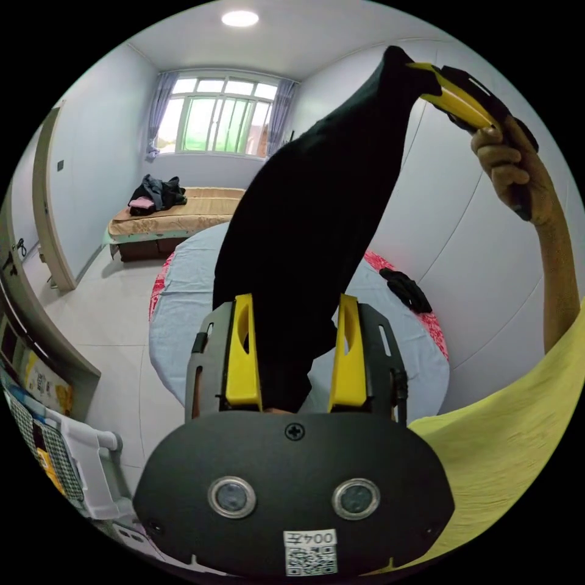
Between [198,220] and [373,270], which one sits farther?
[198,220]

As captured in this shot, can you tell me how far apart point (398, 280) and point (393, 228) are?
1.857ft

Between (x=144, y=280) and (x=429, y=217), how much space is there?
290.8 centimetres

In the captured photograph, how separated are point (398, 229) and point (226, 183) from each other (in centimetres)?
387.6

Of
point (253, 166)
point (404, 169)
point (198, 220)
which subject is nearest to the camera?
point (404, 169)

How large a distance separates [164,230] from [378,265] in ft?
7.435

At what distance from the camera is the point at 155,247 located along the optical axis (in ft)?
5.693

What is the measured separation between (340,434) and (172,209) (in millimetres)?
2657

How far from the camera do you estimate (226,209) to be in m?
2.071

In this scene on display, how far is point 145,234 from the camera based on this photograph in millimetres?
1482

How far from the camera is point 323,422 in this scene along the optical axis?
48 millimetres

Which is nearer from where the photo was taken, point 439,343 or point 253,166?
point 439,343

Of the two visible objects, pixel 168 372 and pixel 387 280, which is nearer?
pixel 168 372

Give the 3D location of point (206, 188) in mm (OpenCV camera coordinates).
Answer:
(-1776, -2166, 2748)

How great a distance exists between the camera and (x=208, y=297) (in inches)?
22.36

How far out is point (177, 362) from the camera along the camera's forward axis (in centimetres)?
37.8

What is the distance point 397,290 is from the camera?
3.049 ft

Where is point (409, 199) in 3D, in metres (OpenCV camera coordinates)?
(0.907, -0.779, 1.056)

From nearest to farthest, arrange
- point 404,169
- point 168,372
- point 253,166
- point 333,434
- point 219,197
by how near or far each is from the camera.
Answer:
point 333,434
point 168,372
point 404,169
point 219,197
point 253,166

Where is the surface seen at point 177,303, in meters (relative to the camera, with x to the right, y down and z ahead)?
(-0.404, 0.020, 0.505)

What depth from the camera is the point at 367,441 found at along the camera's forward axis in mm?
42

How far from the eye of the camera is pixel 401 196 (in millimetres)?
1114

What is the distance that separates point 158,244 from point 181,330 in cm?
205.3
